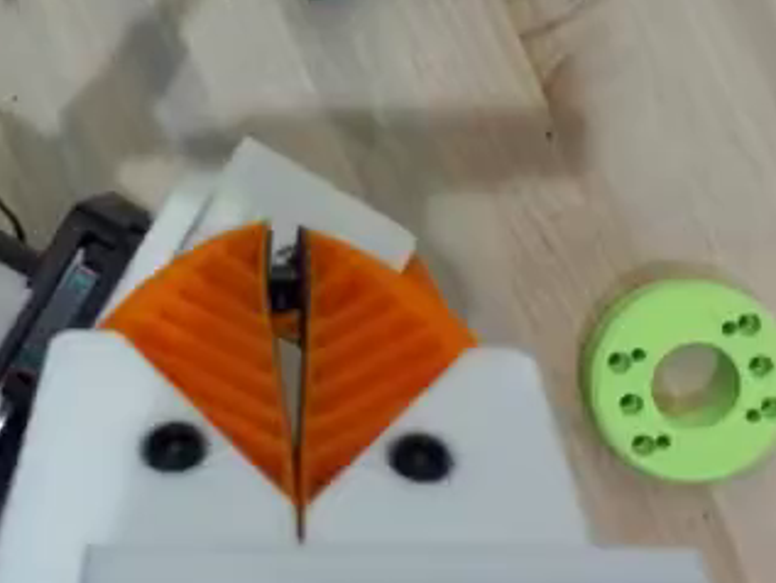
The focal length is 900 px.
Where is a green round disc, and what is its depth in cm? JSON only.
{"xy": [698, 439], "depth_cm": 38.7}
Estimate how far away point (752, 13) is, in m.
0.393
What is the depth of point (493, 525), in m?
0.109
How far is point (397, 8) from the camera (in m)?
0.397
